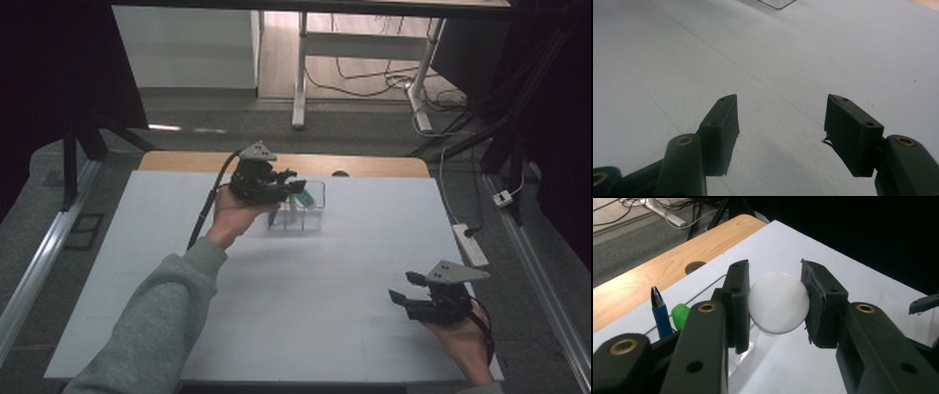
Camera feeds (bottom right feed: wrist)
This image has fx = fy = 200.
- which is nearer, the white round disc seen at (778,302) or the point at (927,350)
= point at (927,350)
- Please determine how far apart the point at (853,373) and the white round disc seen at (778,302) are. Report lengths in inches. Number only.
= 1.7
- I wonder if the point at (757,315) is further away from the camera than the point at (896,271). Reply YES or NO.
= NO
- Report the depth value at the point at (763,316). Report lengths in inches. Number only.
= 3.9
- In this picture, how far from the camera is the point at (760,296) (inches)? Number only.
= 4.0
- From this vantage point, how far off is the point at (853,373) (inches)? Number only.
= 2.9
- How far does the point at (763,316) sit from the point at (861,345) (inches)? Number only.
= 1.8
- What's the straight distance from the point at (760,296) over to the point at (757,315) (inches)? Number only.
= 0.4
